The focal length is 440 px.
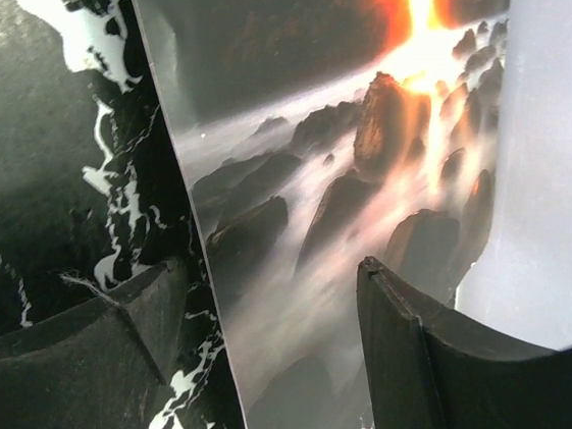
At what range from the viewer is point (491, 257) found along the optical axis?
15.54 inches

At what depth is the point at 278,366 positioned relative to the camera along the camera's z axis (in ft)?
0.630

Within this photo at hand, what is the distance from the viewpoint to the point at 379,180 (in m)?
0.220

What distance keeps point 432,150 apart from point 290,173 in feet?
0.404

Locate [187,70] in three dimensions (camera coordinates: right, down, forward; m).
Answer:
(-0.029, -0.043, 0.131)

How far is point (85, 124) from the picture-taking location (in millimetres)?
121

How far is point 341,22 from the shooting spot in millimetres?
172

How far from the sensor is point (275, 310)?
0.183 metres

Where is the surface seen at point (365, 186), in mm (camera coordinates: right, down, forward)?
(38, -13, 212)

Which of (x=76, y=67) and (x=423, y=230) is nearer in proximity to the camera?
(x=76, y=67)

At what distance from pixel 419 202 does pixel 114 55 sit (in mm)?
191

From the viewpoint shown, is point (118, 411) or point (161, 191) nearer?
point (118, 411)

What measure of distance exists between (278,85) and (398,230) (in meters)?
0.125

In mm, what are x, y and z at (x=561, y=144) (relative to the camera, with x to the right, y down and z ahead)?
(202, -52, 320)

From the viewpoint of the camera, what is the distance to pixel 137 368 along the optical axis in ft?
0.337

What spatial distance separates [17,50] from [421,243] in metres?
0.234

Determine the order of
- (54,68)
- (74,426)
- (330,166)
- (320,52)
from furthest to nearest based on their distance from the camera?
(330,166) > (320,52) > (54,68) > (74,426)

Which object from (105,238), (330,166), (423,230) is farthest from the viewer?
(423,230)

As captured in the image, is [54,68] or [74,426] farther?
[54,68]

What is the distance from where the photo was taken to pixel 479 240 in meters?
0.369

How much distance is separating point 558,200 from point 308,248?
0.816 feet

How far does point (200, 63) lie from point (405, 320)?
0.095 m

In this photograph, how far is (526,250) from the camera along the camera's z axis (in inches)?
14.48
